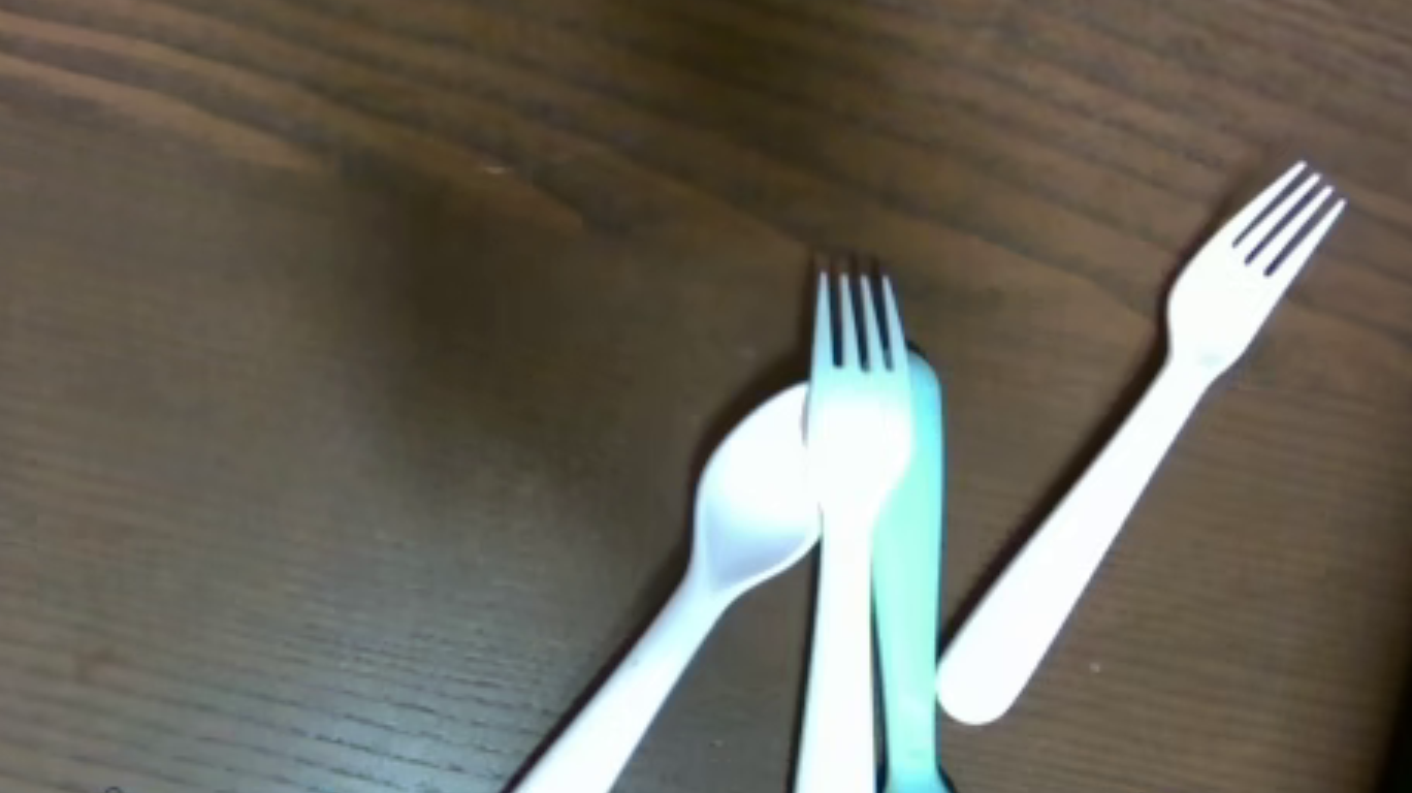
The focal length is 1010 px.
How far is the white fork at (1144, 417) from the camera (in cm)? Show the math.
Physical size ≈ 16.9 cm
Edge pixels: (949, 710), (1308, 172)
Size in the image = sqrt((1308 - 949)^2 + (710 - 172)^2) = 647 px
Depth = focal length * physical size / size in the image = 1010 * 16.9 / 647 = 26.4 cm
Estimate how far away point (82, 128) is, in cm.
22.8
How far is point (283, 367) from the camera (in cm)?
23.4
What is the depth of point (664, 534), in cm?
24.4
